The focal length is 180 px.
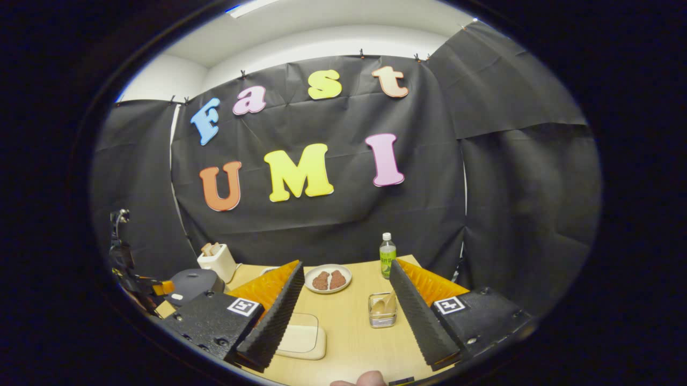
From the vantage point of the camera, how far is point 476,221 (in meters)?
0.742

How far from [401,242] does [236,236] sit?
96.0 centimetres

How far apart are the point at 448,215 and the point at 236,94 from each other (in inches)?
61.48

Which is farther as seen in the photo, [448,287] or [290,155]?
[290,155]

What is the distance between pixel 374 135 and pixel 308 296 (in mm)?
923

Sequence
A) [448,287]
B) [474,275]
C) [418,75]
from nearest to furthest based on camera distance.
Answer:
1. [448,287]
2. [474,275]
3. [418,75]

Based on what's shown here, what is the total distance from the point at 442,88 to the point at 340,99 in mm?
701

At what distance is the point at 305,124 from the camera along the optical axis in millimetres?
864

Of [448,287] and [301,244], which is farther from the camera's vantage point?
[301,244]

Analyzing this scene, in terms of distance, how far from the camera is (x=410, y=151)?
34.05 inches

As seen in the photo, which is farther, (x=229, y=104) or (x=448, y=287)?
(x=229, y=104)

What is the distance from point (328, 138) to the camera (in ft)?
2.916

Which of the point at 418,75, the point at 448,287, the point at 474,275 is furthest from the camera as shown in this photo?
the point at 418,75

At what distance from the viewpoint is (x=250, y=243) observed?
34.21 inches

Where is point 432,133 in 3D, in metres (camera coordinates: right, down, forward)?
(0.516, -0.416, 0.841)

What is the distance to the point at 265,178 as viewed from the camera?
0.880 m

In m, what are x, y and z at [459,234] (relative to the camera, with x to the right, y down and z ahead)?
(0.698, 0.257, 0.850)

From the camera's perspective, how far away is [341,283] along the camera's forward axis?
60.1 centimetres

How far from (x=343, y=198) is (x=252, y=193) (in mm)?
512

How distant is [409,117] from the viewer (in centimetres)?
83.8

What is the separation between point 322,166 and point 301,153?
0.146 meters

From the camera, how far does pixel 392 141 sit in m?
0.865

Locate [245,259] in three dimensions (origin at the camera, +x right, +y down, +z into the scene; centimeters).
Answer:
(-61.0, 44.0, 86.1)
